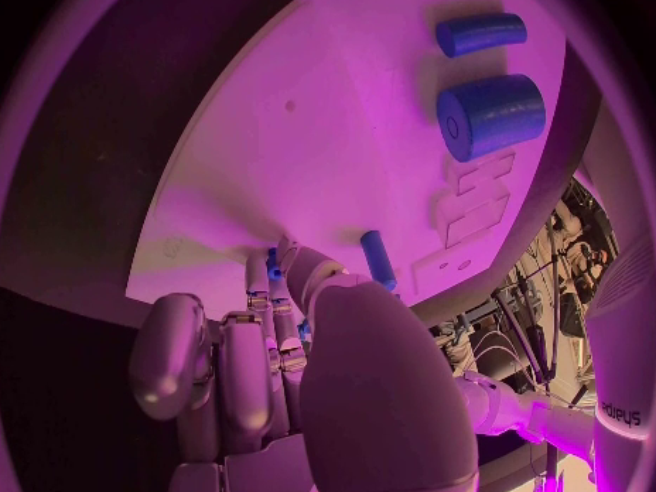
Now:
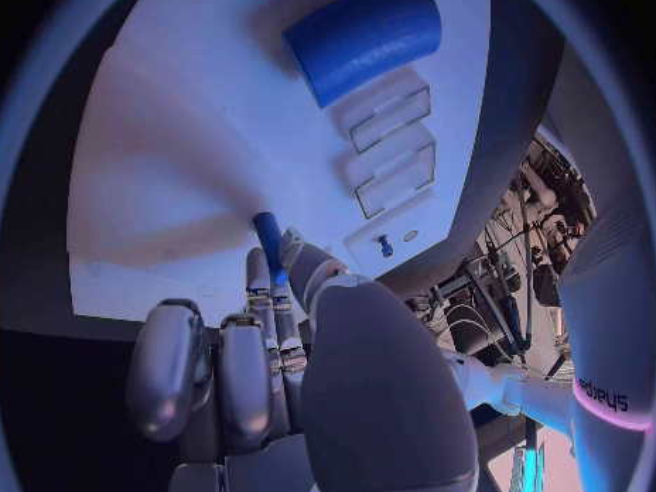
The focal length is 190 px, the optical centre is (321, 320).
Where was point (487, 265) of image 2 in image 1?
[515, 293]
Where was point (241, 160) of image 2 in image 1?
[366, 178]
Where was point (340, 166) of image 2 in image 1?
[433, 201]
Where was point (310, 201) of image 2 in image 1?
[403, 227]
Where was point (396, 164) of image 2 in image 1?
[478, 208]
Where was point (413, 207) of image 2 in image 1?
[474, 241]
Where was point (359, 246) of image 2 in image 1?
[424, 271]
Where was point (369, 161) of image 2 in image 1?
[461, 203]
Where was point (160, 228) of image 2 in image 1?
[265, 223]
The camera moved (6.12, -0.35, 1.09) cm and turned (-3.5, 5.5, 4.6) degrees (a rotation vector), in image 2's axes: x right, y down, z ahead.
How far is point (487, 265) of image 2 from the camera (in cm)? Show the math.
In image 1: (515, 293)
Lens distortion: too large to triangulate
Estimated depth ≈ 65.0 cm
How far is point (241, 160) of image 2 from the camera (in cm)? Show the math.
In image 1: (366, 178)
Lens distortion: too large to triangulate
Estimated depth ≈ 9.3 cm
